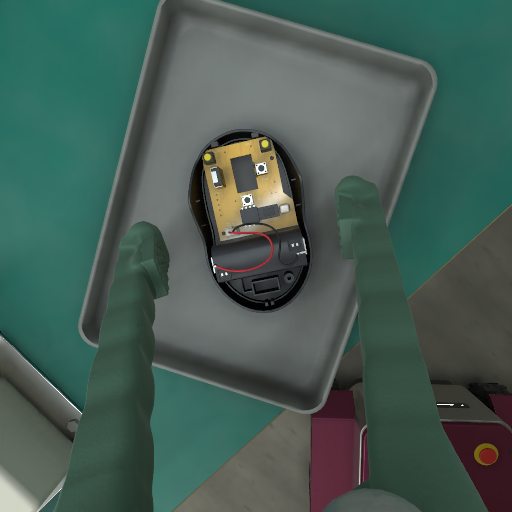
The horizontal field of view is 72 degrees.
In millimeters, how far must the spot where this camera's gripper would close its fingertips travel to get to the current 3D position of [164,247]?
42

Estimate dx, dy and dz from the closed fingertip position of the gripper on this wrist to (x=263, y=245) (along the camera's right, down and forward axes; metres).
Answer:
(0.008, 0.010, 0.022)

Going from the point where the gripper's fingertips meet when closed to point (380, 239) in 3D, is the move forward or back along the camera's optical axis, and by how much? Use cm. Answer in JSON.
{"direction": "back", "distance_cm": 5.7}

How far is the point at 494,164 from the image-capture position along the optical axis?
202 mm

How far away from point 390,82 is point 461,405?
0.835 m

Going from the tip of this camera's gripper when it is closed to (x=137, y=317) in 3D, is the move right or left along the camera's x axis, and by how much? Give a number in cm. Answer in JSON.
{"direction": "left", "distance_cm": 3.3}

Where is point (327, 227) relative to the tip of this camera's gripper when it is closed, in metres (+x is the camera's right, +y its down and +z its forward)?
(0.046, -0.001, 0.036)

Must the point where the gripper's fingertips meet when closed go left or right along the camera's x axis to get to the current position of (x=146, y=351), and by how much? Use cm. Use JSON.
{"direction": "left", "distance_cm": 2.9}

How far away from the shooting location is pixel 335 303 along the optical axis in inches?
8.39

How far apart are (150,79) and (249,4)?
71 millimetres

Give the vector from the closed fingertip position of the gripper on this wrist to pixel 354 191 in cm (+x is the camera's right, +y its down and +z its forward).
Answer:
(4.5, -1.1, -2.2)

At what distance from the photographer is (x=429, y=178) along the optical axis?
20.5 cm

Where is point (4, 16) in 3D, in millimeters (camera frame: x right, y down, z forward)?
(-149, -142, 209)

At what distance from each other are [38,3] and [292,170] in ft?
0.589

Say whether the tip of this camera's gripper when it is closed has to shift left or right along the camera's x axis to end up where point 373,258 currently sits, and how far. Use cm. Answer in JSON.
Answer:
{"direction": "right", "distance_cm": 3.9}

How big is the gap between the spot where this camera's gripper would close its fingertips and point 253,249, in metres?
0.025

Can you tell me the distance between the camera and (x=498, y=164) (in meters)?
0.202

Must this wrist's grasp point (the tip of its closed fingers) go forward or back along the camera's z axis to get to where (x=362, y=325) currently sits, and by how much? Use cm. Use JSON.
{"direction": "back", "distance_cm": 8.8}

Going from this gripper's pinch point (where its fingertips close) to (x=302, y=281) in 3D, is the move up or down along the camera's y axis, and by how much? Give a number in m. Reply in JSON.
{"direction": "down", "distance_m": 0.031}

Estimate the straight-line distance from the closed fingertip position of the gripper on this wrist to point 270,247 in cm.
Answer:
2.7
